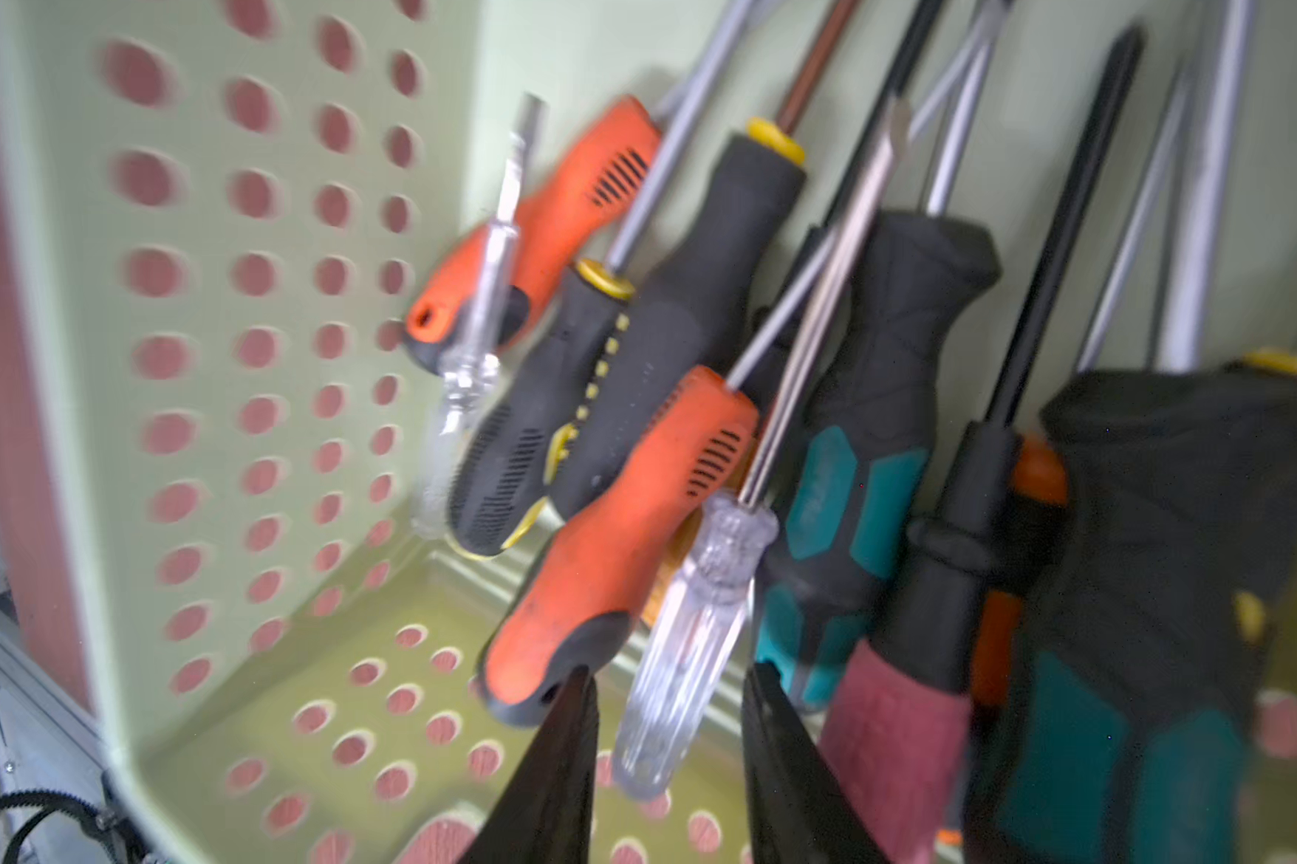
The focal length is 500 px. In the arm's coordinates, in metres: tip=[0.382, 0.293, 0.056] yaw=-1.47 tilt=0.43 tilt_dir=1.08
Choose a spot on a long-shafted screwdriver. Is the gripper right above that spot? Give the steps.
Long-shafted screwdriver: pixel (508, 468)
Where the gripper would land: (694, 676)
Gap right in the image ≈ -0.055 m
Gap up in the image ≈ 0.030 m
Image right, in the arm's axes = (cos(yaw), sin(yaw)) = (cos(-1.47), sin(-1.47)) = (0.101, -0.995)
Image up, in the arm's axes = (-sin(yaw), cos(yaw)) = (0.995, 0.101)
Move = gap right · image right + gap up · image up = -0.055 · (0.101, -0.995) + 0.030 · (0.995, 0.101) = (0.024, 0.058) m
Target = tip + move = (0.382, 0.293) + (0.024, 0.058) = (0.406, 0.351) m
Distance to move = √(0.024² + 0.058²) = 0.063 m
Lined up (within 0.02 m)? 0.063 ≥ 0.02, so no
